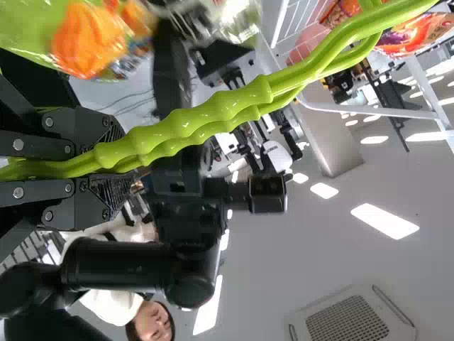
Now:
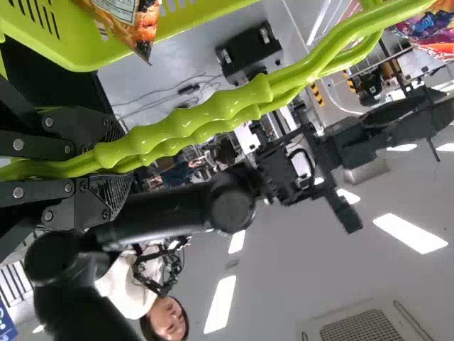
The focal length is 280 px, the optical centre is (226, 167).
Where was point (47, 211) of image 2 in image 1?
on the gripper
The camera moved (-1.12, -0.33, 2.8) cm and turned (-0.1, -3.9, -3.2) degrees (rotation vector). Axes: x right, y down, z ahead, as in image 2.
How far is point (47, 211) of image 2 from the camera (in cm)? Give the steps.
Match in image 1: it moves with the camera, so can't triangulate
Depth ≈ 13.4 cm
